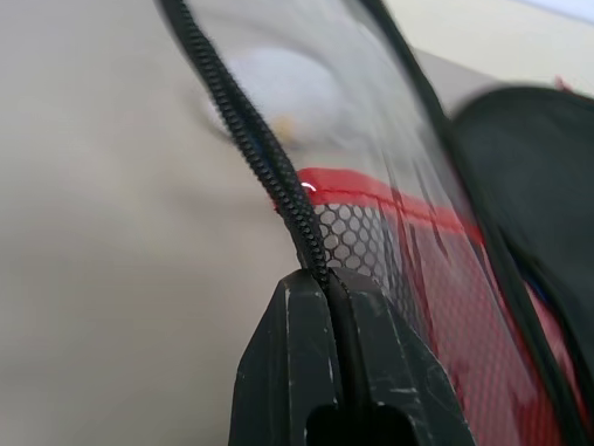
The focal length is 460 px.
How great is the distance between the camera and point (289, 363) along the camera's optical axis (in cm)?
6.2

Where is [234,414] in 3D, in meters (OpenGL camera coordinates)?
(-0.009, -0.026, -0.062)

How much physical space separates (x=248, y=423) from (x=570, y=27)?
465mm

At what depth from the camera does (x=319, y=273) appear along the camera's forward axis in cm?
8.4

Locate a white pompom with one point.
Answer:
[269,80]

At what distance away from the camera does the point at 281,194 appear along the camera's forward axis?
8.7 cm

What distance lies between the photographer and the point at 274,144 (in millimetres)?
87

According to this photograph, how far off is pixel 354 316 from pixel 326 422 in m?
0.017

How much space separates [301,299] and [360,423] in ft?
0.068

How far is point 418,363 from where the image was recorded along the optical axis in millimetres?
65

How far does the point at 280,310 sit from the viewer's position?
2.85 inches

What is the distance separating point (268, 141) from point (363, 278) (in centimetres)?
3.1

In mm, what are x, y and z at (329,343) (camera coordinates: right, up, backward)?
(5, -17, -66)

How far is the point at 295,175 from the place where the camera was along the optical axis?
88 mm

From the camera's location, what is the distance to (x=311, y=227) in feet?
0.288
